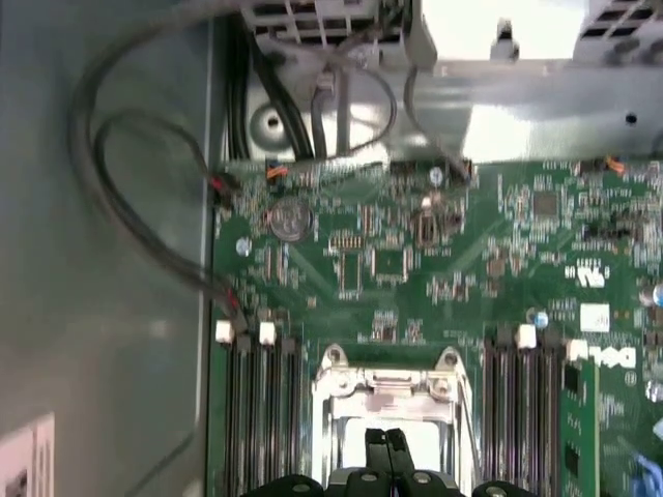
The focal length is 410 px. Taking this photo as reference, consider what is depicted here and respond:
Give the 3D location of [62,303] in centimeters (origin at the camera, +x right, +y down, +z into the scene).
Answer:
(-7.2, 1.4, 11.0)

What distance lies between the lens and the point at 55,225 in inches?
4.21

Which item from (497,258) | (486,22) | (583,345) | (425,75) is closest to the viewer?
(486,22)

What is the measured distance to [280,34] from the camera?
0.668 ft

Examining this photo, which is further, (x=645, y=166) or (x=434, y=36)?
(x=645, y=166)

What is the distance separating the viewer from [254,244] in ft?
0.680

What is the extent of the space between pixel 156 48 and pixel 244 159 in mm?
75

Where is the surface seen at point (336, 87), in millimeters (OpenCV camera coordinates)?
(2, -89, 222)

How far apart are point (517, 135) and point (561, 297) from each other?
0.279ft

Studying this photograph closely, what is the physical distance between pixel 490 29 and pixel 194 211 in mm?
141

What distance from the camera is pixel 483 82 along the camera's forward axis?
21.5cm

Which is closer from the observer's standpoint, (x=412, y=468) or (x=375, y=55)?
(x=412, y=468)

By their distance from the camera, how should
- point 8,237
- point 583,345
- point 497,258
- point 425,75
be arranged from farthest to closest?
point 425,75 → point 497,258 → point 583,345 → point 8,237

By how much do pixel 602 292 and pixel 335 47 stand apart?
7.07 inches

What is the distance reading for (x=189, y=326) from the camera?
190 millimetres

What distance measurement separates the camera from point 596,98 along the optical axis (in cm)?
20.9

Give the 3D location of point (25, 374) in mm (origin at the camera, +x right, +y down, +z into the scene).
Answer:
(-74, 29, 98)

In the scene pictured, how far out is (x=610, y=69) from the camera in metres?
0.209

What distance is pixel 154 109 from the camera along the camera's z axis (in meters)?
0.157

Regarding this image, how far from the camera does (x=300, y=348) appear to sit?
0.202m

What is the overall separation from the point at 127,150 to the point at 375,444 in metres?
0.133

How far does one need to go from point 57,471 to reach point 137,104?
11.7 cm

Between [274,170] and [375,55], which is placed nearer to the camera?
[274,170]
